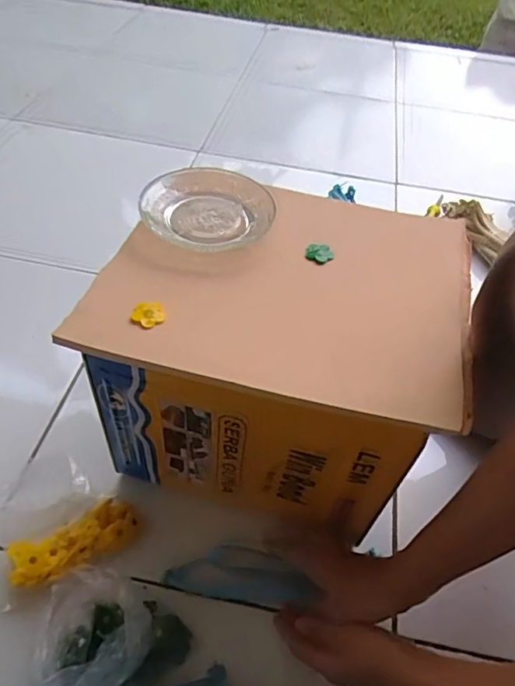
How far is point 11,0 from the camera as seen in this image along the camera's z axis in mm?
1479

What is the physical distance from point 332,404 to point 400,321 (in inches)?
3.62

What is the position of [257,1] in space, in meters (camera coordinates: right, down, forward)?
(-0.002, -1.509, 2.208)

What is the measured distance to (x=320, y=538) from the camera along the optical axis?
48.3 centimetres

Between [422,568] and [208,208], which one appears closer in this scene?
[422,568]

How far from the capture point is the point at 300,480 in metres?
0.427

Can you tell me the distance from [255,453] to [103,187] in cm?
91.7

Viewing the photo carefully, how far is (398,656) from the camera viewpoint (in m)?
0.346

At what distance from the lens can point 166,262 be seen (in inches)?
15.72

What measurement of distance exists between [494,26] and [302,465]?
5.397ft

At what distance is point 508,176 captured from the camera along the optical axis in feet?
4.308

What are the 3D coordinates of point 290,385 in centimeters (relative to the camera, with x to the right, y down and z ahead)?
(2.2, 2.8, 33.1)

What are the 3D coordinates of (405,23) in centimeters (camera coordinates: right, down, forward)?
(64.7, -139.4, 218.4)

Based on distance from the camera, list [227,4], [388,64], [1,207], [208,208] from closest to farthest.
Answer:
[208,208]
[1,207]
[388,64]
[227,4]

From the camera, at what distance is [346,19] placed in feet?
7.341

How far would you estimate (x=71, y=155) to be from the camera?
104.7 cm

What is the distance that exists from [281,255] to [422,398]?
0.164m

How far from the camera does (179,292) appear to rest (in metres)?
0.382

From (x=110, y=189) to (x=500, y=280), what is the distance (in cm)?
102.5

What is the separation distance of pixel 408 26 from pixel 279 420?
7.807 feet

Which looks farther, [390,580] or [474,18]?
[474,18]

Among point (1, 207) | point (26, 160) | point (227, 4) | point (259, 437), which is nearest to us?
point (259, 437)

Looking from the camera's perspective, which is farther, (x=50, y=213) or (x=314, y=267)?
(x=50, y=213)
